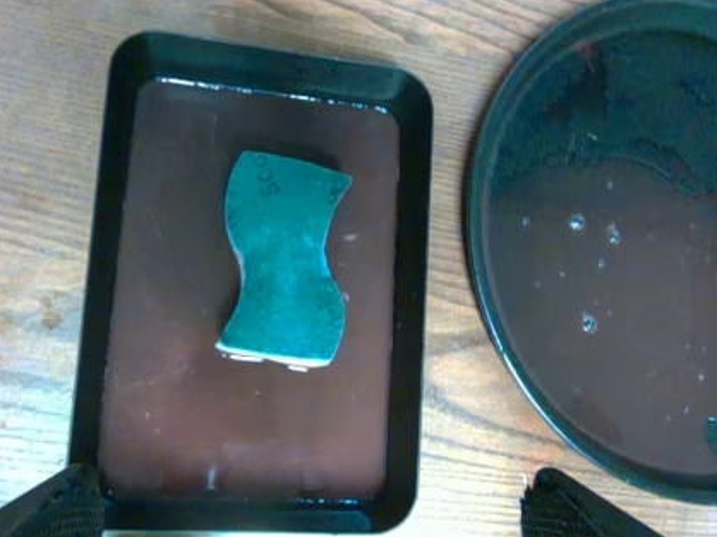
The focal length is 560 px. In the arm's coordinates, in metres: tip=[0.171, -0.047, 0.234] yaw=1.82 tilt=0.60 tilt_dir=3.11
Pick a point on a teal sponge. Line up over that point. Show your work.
Teal sponge: pixel (285, 254)
Going straight down, the gripper lands at: (234, 401)
Error right in the image ~ 0.024 m
Error up in the image ~ 0.084 m
Image right, in the arm's axes = (cos(yaw), sin(yaw)) = (cos(1.82), sin(1.82)) = (-0.247, 0.969)
Image up, in the arm's axes = (-sin(yaw), cos(yaw)) = (-0.969, -0.247)
Move = error right * image right + error up * image up = 0.024 * (-0.247, 0.969) + 0.084 * (-0.969, -0.247) = (-0.087, 0.003) m
Target = tip + move = (0.171, -0.047) + (-0.087, 0.003) = (0.084, -0.044) m
Length of the move = sqrt((-0.087)**2 + 0.003**2) = 0.087 m
Already lined up (within 0.02 m)? 0.087 >= 0.02, so no
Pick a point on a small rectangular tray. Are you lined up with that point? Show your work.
Small rectangular tray: pixel (100, 247)
Going straight down, the gripper lands at: (234, 401)
Error right in the image ~ -0.077 m
Error up in the image ~ 0.085 m
Image right, in the arm's axes = (cos(yaw), sin(yaw)) = (cos(1.82), sin(1.82)) = (-0.247, 0.969)
Image up, in the arm's axes = (-sin(yaw), cos(yaw)) = (-0.969, -0.247)
Move = error right * image right + error up * image up = -0.077 * (-0.247, 0.969) + 0.085 * (-0.969, -0.247) = (-0.063, -0.096) m
Target = tip + move = (0.171, -0.047) + (-0.063, -0.096) = (0.108, -0.143) m
Length of the move = sqrt((-0.063)**2 + (-0.096)**2) = 0.115 m
Lined up (within 0.02 m)? 0.115 >= 0.02, so no
